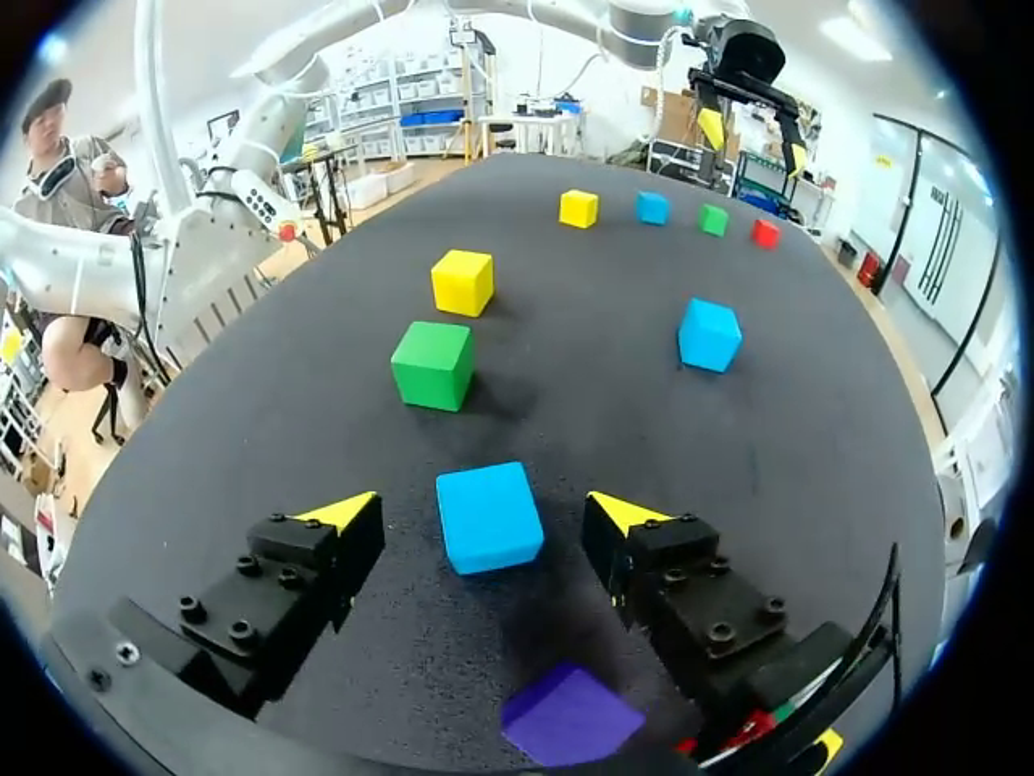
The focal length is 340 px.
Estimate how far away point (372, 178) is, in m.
2.53
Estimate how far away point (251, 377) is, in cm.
18.5
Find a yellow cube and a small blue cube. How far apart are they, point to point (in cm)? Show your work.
Yellow cube: at (461, 278), depth ≈ 19.6 cm
Small blue cube: at (708, 332), depth ≈ 16.3 cm
Difference across the image ≈ 14.3 cm
Depth difference = 19.6 − 16.3 = 3.3 cm
Total distance = √(difference across the image² + depth difference²) = √(14.3² + 3.3²) = 14.7 cm
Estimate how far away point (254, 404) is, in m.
0.17
